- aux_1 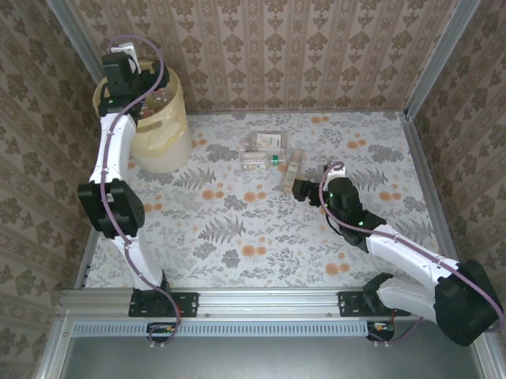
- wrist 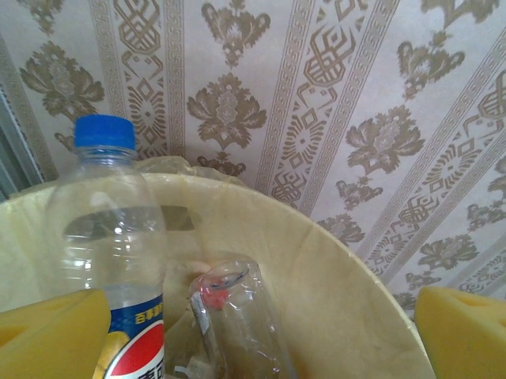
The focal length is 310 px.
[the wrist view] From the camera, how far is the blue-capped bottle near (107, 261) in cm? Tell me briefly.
Roughly 15.2 cm from the viewpoint.
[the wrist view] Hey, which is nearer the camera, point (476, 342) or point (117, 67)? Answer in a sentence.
Pretty sure it's point (476, 342).
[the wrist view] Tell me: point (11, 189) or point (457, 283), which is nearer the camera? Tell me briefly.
Point (11, 189), it seems.
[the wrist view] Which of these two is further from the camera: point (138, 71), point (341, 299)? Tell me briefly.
Farther: point (138, 71)
